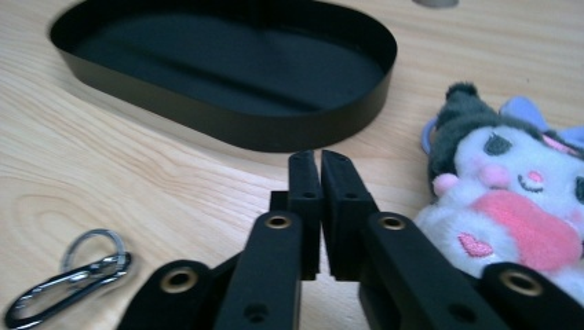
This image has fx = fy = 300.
From where the picture was taken, the spot at x=197, y=124 is about 193mm away.
Along the camera's viewing axis, the spot at x=408, y=112 is 204mm out.
The range from the camera to the spot at x=400, y=184 is 165mm.
The estimated distance from the spot at x=400, y=184 to the spot at x=537, y=95 is 138mm.
